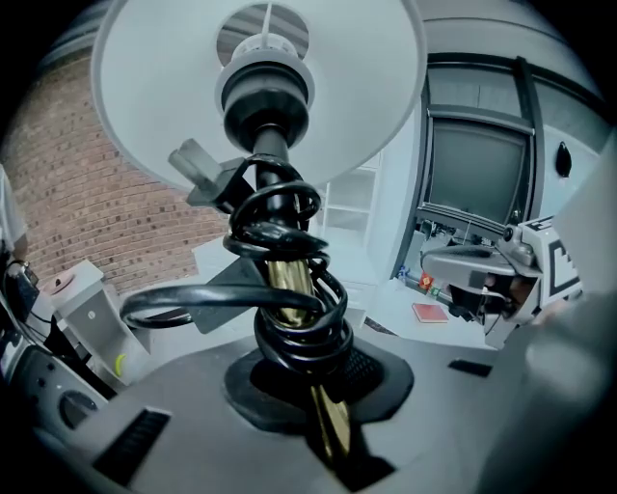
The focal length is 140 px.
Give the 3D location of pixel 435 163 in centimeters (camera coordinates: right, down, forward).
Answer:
(95.4, -65.6, 81.2)

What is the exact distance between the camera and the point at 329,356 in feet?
0.26

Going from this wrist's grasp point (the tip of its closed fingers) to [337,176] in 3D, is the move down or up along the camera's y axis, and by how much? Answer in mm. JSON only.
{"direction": "up", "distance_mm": 125}

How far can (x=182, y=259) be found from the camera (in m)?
0.98

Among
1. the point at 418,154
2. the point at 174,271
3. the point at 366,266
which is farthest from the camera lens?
the point at 174,271

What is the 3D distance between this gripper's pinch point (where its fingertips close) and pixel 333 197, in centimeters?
105.7

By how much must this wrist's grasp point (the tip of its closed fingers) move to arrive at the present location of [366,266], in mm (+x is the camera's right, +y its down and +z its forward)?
(279, 36, 599)

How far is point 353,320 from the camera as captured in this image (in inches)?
26.96

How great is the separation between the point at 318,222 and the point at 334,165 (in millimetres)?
918

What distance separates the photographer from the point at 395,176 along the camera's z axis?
79.8cm

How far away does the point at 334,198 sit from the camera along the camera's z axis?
1057 millimetres

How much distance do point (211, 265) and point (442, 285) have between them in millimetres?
1588

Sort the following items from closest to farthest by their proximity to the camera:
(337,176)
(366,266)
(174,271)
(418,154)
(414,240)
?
(337,176) → (366,266) → (418,154) → (174,271) → (414,240)

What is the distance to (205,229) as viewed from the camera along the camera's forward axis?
41.80 inches

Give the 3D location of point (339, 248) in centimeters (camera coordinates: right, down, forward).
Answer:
(18.6, -0.5, 90.7)

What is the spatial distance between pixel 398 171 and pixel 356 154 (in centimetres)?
93.6

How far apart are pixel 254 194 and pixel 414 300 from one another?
51.72 inches

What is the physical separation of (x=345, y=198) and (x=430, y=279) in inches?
38.42

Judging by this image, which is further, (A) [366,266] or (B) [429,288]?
(B) [429,288]

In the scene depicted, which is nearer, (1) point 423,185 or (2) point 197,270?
(1) point 423,185

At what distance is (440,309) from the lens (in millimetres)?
845

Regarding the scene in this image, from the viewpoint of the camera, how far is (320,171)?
0.13 m

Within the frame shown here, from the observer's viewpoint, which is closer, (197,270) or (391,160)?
(391,160)

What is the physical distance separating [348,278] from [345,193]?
26.90 inches

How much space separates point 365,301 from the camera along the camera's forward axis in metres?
0.62

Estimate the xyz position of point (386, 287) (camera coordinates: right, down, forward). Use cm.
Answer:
(64.6, 32.3, 114.2)

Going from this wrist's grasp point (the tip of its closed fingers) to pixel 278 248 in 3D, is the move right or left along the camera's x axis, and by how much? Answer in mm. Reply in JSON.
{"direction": "left", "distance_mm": 27}
